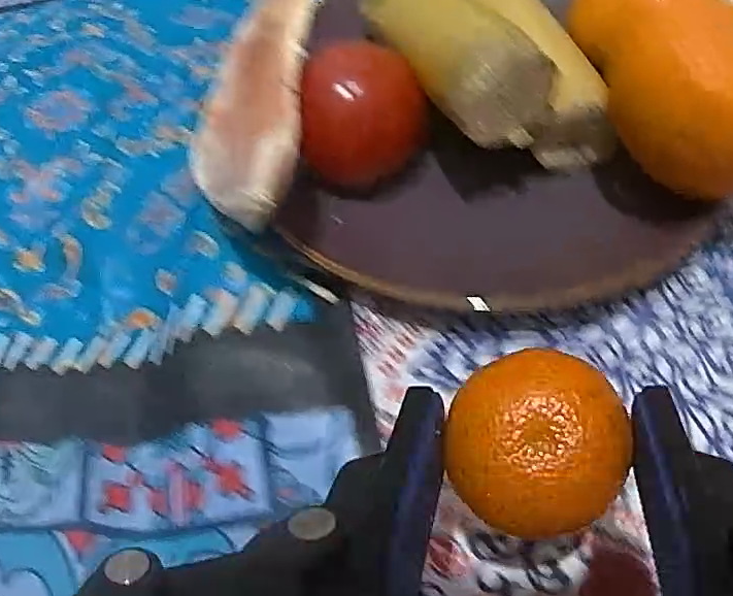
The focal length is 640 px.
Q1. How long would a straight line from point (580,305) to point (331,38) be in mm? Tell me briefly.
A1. Approximately 155 mm.

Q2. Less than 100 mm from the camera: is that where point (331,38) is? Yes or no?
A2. No.

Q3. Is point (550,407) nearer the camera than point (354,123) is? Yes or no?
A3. Yes.

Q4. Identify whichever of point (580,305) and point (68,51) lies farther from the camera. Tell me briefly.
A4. point (68,51)

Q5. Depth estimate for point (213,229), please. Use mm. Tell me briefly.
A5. The camera is 210 mm from point (213,229).

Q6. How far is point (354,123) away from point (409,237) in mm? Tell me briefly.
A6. About 41 mm.

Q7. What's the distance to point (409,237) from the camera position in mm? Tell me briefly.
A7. Roughly 208 mm from the viewpoint.

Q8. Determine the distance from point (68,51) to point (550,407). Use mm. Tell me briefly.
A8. I'd say 302 mm.

